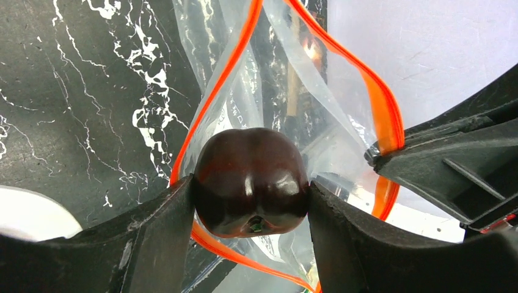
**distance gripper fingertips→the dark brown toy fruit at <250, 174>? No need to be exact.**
Approximately 3 cm.

